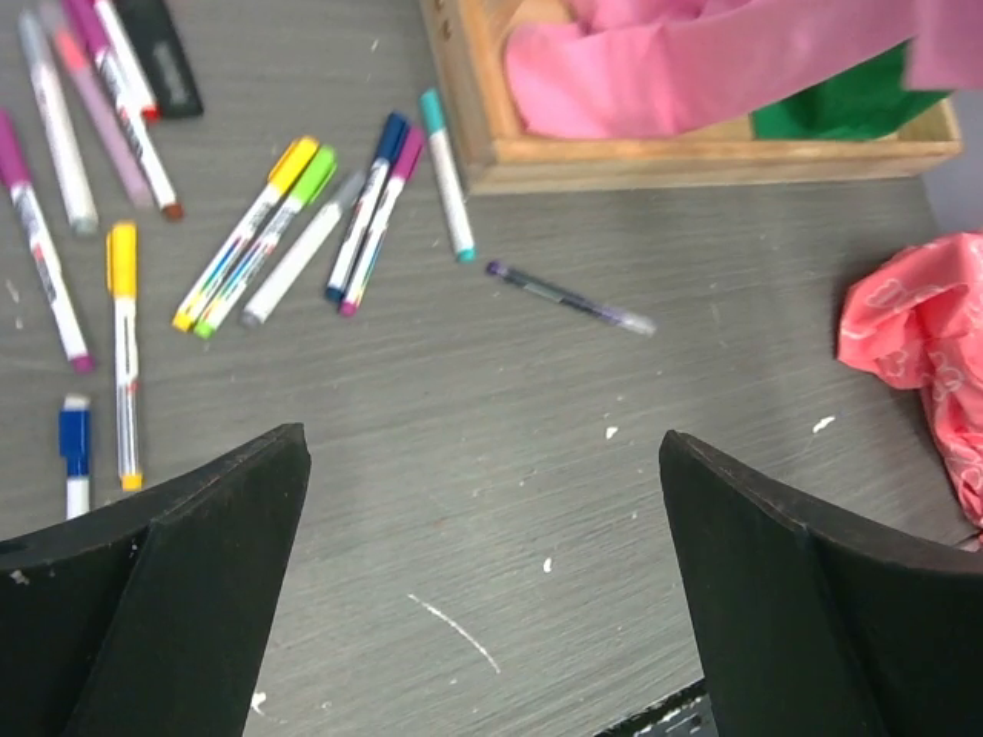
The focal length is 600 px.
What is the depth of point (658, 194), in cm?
50.6
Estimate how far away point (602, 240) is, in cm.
47.2
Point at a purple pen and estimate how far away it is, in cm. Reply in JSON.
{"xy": [77, 65], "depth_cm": 32.7}
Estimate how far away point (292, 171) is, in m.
0.366
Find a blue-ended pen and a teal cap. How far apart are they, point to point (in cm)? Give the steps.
Blue-ended pen: pixel (397, 126), depth ≈ 40.1 cm
Teal cap: pixel (432, 108), depth ≈ 41.6 cm
Gap in the image plane ≈ 2.9 cm
Depth gap = 41.6 − 40.1 = 1.5 cm
Total distance = √(gap in the image plane² + depth gap²) = √(2.9² + 1.5²) = 3.3 cm
